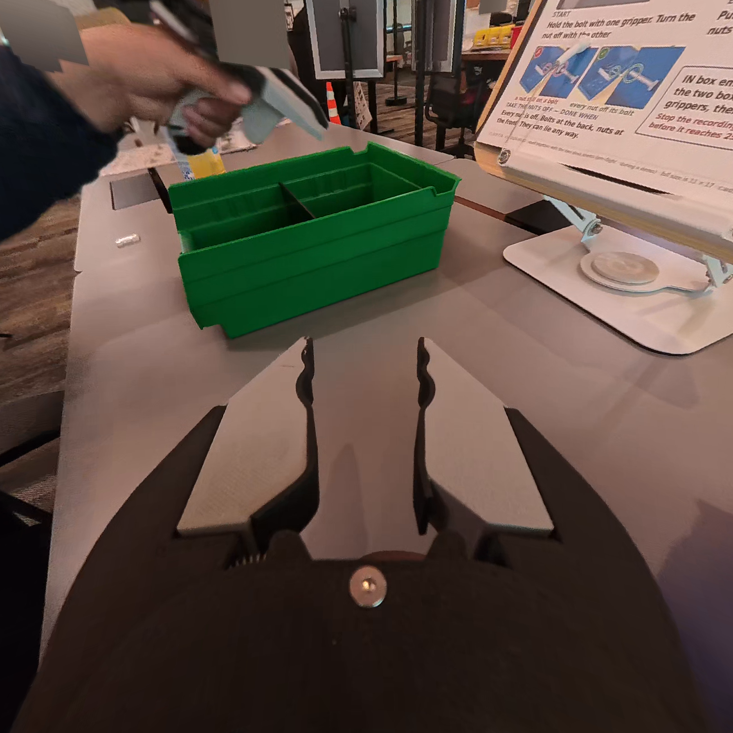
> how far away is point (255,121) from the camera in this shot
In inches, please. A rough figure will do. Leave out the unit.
12
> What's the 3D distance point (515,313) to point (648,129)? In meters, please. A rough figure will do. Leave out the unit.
0.16
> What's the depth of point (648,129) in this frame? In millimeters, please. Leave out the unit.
227
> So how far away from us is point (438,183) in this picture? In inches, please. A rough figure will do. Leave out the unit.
14
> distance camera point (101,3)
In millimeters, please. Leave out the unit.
4171
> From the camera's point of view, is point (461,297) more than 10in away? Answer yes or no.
yes
